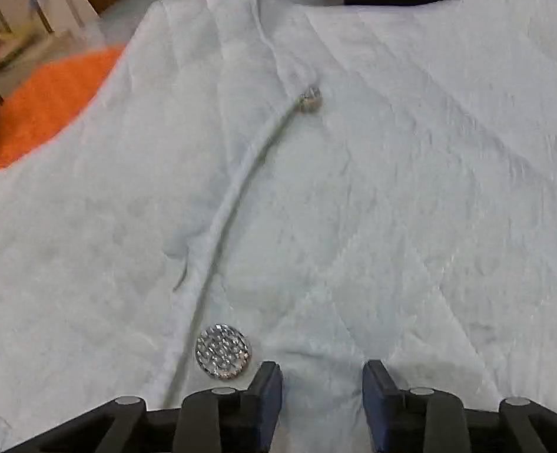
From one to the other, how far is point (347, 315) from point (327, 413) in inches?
1.62

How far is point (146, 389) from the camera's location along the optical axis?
17.0 centimetres

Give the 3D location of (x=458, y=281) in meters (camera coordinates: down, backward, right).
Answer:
(0.021, -0.168, 0.073)

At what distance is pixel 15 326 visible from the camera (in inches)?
8.58

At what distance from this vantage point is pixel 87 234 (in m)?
0.249

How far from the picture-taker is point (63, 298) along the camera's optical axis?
0.722 feet

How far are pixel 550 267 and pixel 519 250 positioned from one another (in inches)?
0.61

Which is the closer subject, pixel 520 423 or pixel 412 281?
pixel 520 423

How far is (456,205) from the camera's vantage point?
193 millimetres

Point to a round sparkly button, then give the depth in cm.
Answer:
(222, 351), 17.4 cm

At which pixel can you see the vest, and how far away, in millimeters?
(392, 178), 213 millimeters

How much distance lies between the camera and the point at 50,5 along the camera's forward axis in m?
2.428

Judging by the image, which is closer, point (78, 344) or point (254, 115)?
point (78, 344)

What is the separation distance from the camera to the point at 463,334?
0.153 meters

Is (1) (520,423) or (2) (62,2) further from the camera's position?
(2) (62,2)

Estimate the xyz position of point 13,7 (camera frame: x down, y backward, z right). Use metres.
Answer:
(-1.624, -2.494, -1.949)

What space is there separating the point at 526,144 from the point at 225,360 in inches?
7.26

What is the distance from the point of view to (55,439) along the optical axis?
2.74 inches

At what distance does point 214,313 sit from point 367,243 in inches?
2.92
